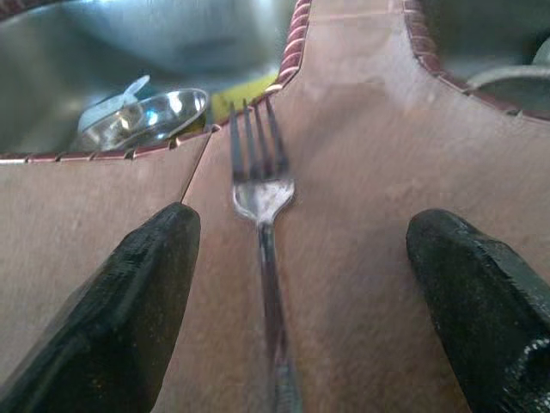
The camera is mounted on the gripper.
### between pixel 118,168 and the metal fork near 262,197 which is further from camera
pixel 118,168

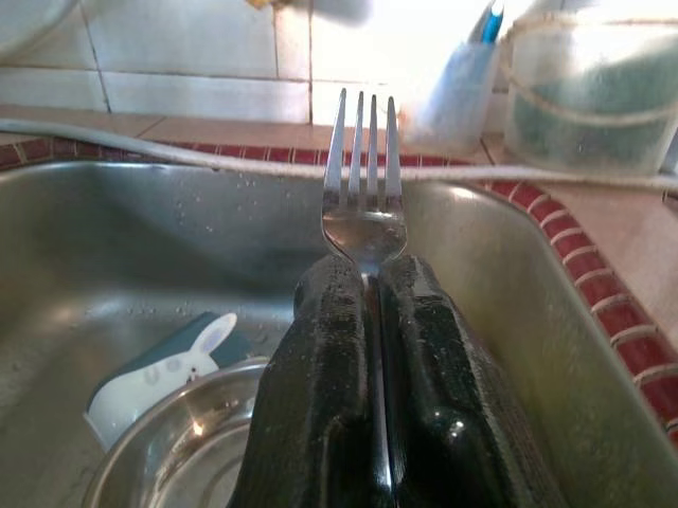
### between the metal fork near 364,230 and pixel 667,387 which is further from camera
pixel 667,387

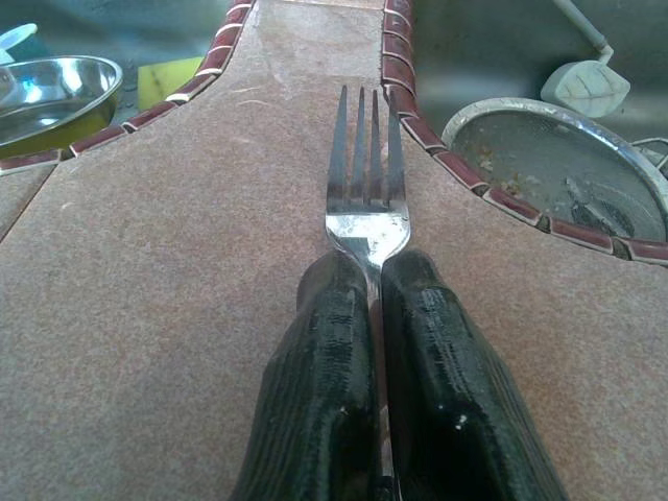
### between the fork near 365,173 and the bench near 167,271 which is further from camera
the fork

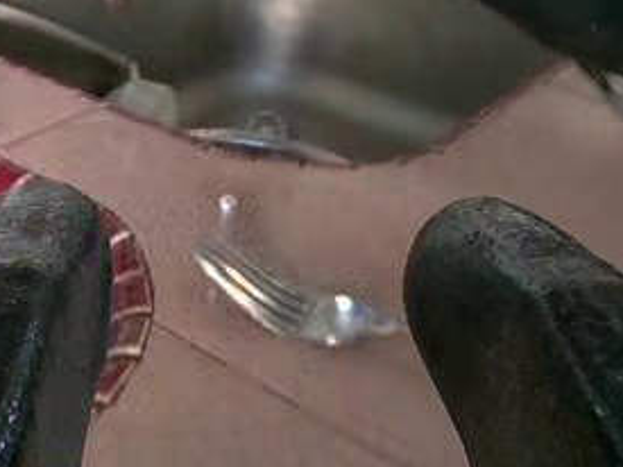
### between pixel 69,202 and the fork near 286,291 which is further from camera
the fork near 286,291

